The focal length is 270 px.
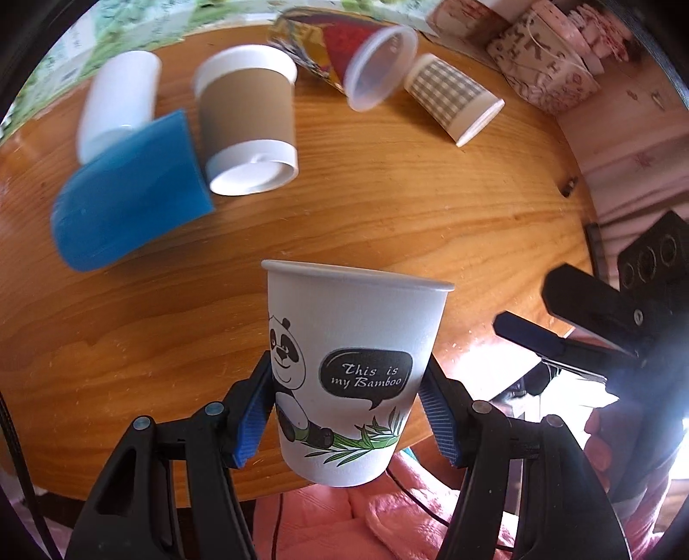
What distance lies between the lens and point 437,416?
8.0 centimetres

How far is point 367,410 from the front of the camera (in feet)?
0.250

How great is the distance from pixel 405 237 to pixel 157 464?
19.7 cm

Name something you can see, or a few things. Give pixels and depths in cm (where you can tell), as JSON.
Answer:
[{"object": "panda cup", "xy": [351, 371], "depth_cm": 7.2}, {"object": "checked cup", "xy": [452, 97], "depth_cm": 17.2}, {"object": "sleeved cup", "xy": [249, 125], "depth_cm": 11.1}, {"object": "blue cup", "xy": [128, 198], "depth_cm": 9.3}, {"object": "clear cup", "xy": [370, 65]}]

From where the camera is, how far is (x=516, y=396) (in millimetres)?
663

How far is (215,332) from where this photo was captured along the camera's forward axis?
0.485 feet

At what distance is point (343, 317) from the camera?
0.224ft

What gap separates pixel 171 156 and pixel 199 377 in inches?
5.02

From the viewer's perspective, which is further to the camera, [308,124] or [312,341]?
[308,124]

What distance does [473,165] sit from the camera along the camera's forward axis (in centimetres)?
23.0

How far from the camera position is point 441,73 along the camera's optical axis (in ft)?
0.548

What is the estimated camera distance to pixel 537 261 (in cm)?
24.9

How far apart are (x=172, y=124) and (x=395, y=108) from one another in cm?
19.9

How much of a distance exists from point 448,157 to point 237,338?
238 millimetres

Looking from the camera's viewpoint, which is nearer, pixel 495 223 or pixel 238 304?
pixel 238 304

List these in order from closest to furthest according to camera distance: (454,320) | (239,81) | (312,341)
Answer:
(312,341) → (239,81) → (454,320)

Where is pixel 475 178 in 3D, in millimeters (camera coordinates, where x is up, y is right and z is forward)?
(111, 132, 228)

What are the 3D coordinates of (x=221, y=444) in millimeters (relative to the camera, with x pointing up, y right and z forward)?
(-45, -35, 60)
